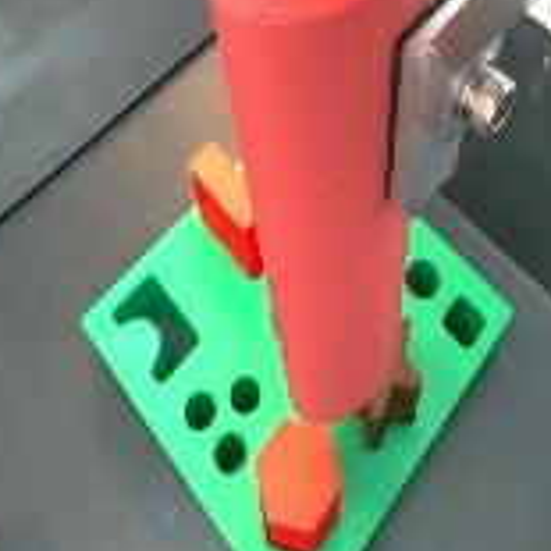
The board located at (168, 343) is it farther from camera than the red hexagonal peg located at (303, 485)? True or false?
True.

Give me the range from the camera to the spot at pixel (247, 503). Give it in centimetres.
36.8 cm.

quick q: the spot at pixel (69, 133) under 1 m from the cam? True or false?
True.

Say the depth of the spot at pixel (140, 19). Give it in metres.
0.564 m.

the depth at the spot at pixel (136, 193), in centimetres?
53.0 cm.

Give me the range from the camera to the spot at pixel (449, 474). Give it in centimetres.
41.3 cm.

